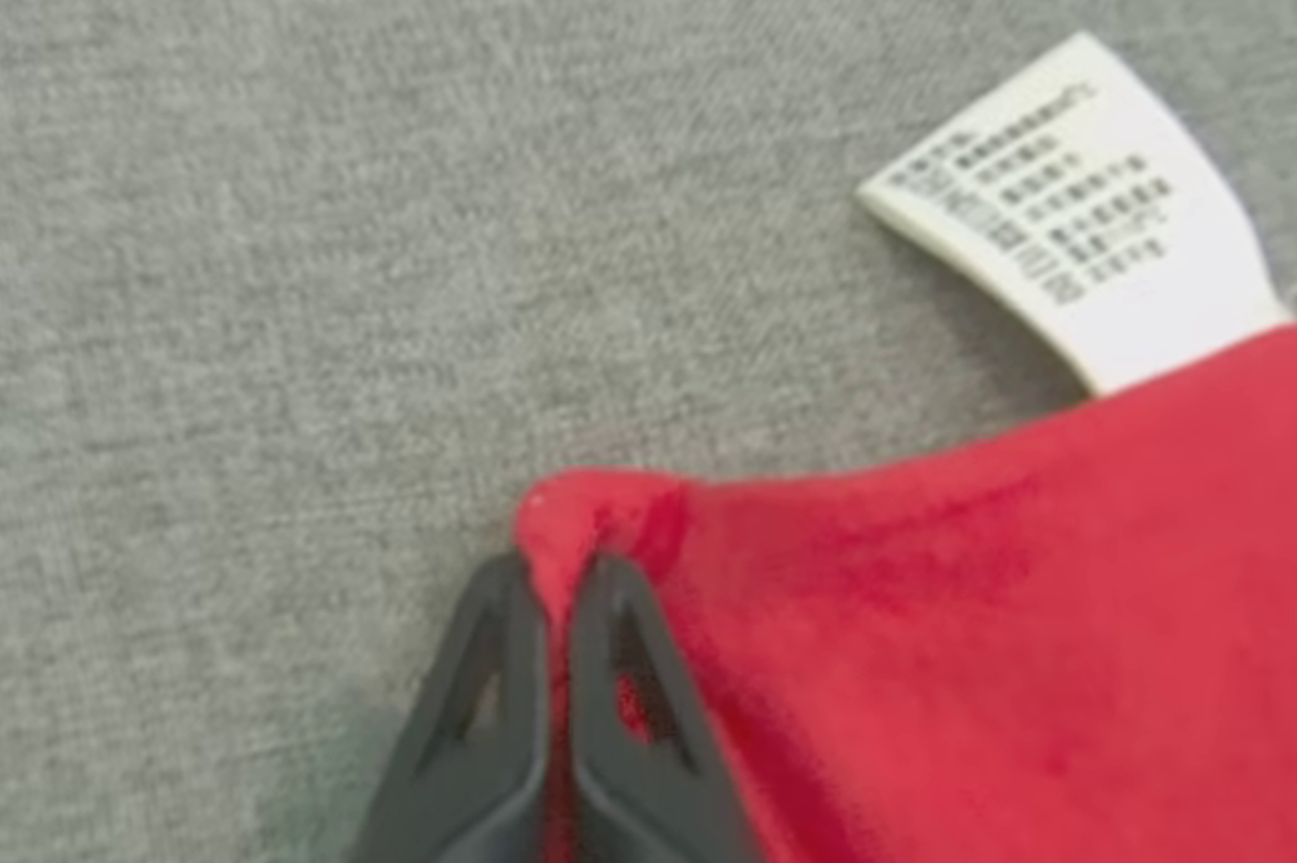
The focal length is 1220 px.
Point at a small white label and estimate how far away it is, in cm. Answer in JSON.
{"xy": [1068, 198], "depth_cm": 10.8}
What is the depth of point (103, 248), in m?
0.098
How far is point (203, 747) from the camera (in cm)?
8.8
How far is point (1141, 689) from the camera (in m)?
0.098
